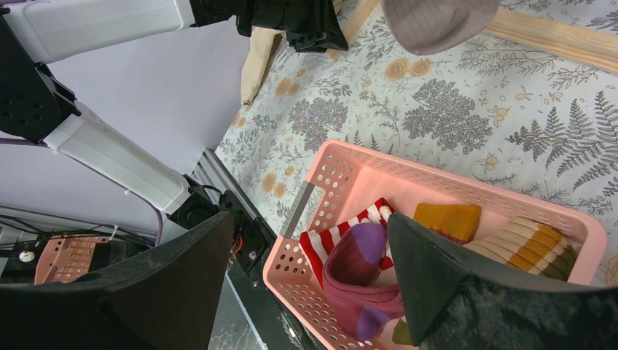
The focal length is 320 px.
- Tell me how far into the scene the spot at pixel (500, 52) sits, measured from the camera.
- Somewhere near 385 mm.
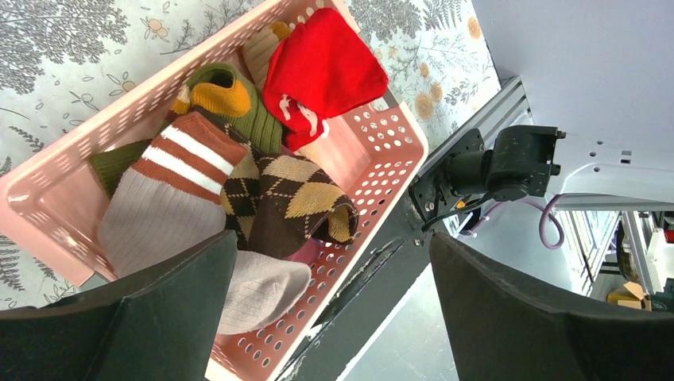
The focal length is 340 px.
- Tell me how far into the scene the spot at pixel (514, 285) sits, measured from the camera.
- Somewhere near 86 mm.
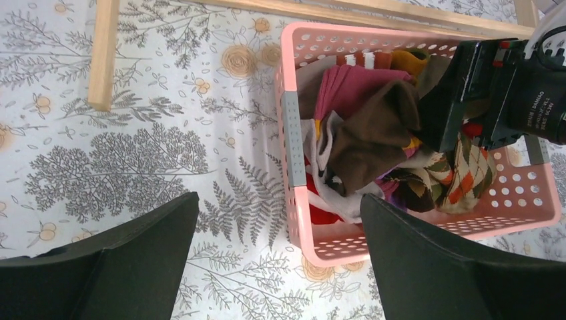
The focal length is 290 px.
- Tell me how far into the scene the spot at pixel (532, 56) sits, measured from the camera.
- Somewhere near 235 mm.
